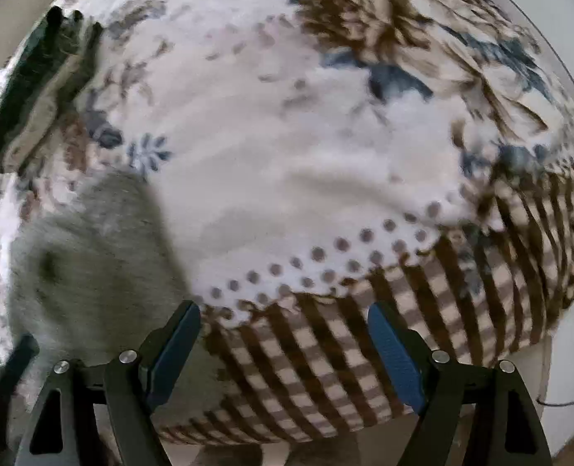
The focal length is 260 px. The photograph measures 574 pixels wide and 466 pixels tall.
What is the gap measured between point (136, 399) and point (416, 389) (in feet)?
0.267

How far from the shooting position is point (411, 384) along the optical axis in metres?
0.065

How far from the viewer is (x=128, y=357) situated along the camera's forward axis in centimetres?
6.6

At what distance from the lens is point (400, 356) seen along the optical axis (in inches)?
3.07

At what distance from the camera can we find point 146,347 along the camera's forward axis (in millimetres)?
74

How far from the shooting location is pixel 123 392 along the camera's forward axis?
0.051 m

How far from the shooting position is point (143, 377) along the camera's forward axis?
61 millimetres

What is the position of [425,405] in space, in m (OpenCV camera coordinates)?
(0.040, 0.049, 0.053)

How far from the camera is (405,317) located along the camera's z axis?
6.81 inches

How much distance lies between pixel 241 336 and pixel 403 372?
15.6 cm

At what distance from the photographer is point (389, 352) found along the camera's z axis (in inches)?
3.46

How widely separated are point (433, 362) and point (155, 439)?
0.083 meters

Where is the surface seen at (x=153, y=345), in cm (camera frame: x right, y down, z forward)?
(-4.7, 3.9, 7.6)

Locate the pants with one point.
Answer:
[90, 261]

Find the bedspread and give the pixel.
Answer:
(326, 347)

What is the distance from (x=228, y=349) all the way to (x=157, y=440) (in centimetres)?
17.3
